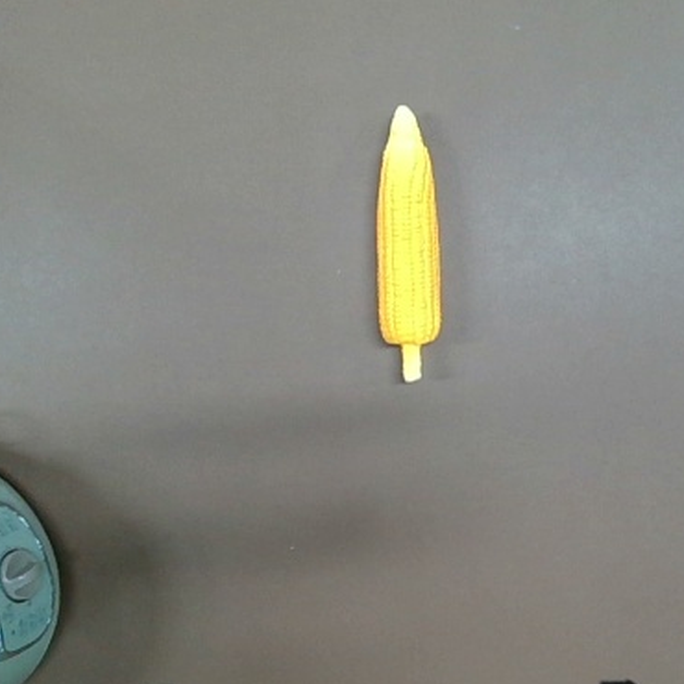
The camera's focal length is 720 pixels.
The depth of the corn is 54.2 centimetres.
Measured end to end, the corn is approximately 20.7 centimetres.
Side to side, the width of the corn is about 4.6 centimetres.
